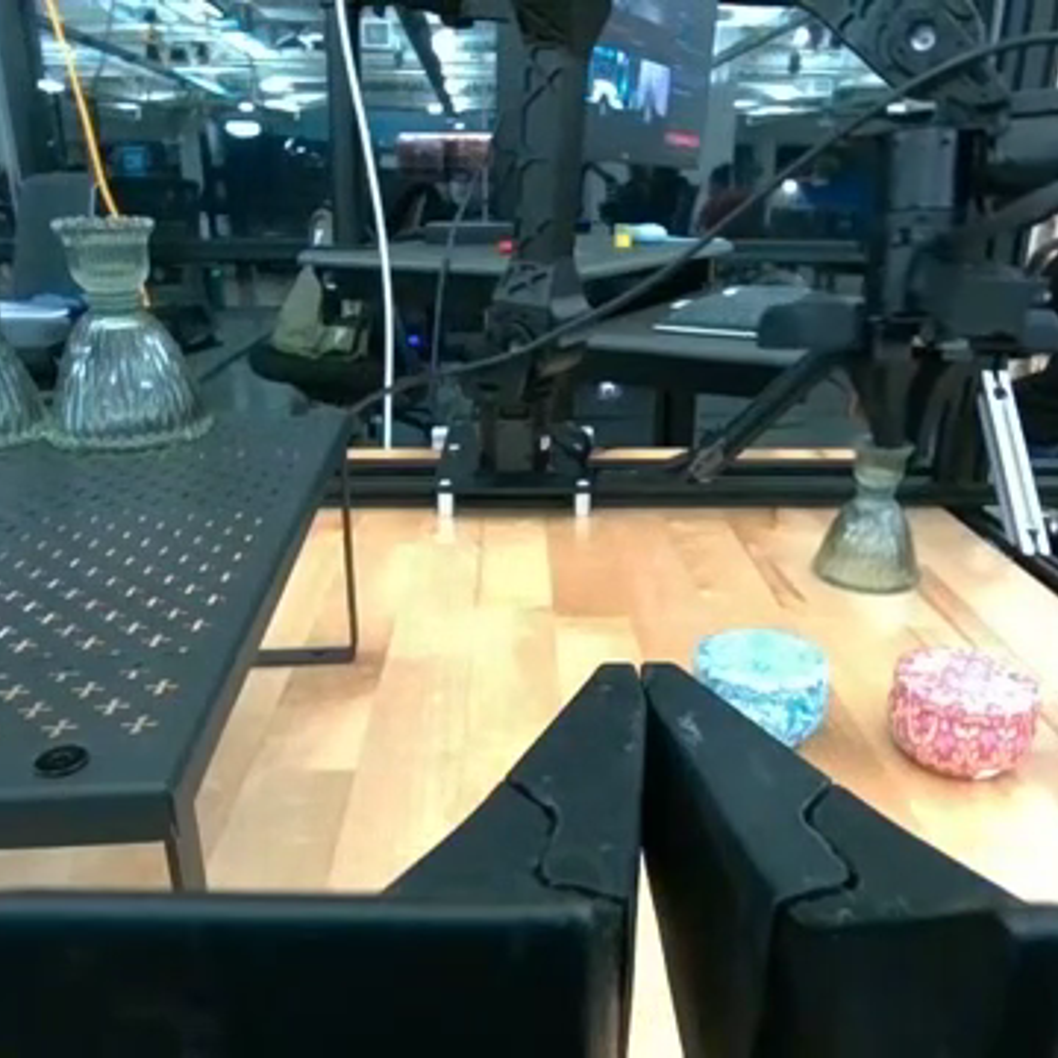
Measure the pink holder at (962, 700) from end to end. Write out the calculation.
Real size ≈ 5.9 cm
Endpoints: (957, 777), (969, 651)
Size in the image = sqrt((969 - 957)^2 + (777 - 651)^2) = 127 px
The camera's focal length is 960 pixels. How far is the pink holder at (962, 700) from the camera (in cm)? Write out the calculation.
Distance from the camera = focal length * real size / size in the image = 960 * 5.9 / 127 = 44.6 cm
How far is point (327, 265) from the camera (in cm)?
139.7
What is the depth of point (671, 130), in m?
1.396
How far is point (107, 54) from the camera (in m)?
3.101
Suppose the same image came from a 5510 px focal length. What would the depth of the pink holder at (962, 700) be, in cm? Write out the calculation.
Distance from the camera = focal length * real size / size in the image = 5510 * 5.9 / 127 = 256.0 cm
